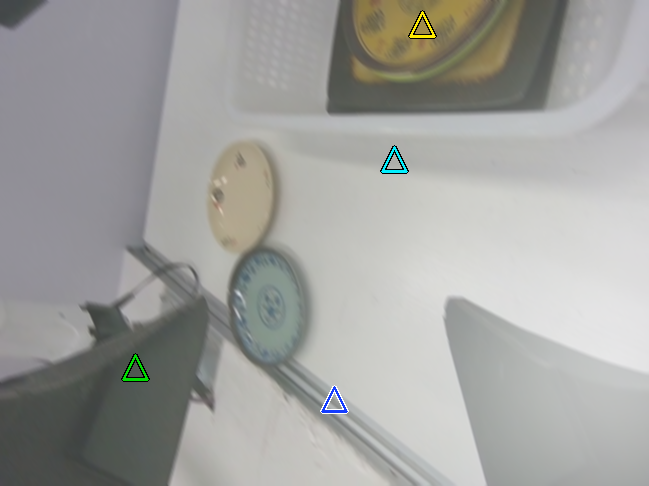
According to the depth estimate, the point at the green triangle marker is 9 cm from the camera.
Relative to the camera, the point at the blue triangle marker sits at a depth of 43 cm.
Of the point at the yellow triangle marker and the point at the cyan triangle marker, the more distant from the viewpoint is the point at the cyan triangle marker.
